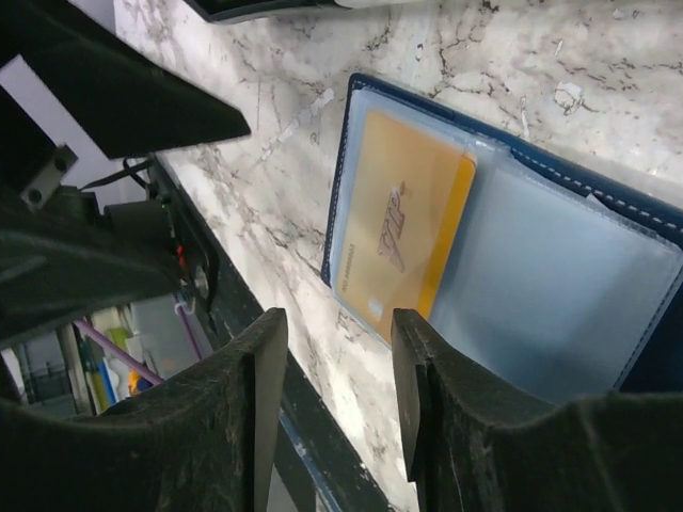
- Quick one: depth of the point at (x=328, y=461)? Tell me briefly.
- It's 0.296 m away.
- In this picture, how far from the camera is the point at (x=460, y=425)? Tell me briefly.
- Maybe 0.062 m.
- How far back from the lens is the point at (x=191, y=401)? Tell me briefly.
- Estimated at 0.076 m.
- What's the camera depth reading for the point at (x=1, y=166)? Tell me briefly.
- Maybe 0.190 m.
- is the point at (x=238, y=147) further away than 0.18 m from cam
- yep
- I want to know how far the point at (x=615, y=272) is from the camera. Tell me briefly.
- Approximately 0.108 m.
